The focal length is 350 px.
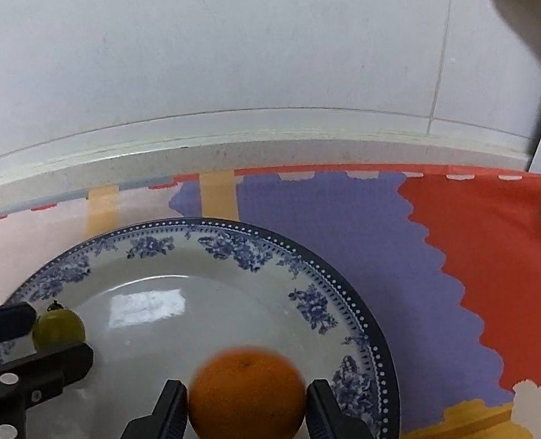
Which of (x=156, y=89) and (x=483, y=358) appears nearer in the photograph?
(x=483, y=358)

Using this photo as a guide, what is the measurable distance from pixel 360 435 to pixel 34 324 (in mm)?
153

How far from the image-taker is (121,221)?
22.6cm

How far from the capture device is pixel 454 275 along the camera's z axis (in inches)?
7.73

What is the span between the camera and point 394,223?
0.760 feet

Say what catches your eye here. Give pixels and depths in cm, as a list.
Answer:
- orange (247, 403): 8.8 cm
- green fruit (59, 327): 13.3 cm
- blue-and-white plate (185, 269): 18.6 cm

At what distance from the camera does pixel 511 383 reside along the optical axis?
0.441 ft

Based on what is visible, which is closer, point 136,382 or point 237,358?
point 237,358

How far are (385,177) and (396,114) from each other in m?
0.054

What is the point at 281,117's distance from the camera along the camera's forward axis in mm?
248

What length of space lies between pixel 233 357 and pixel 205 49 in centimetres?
19.7

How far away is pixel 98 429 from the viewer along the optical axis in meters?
0.113

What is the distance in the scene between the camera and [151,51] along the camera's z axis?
8.08 inches

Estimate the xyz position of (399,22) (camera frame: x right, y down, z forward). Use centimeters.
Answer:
(9.3, -14.8, 21.0)

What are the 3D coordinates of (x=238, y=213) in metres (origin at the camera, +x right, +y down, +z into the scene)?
(-0.021, -0.004, 0.231)

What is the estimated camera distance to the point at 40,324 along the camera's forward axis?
132 mm

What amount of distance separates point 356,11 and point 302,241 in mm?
167

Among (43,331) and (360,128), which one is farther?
(360,128)
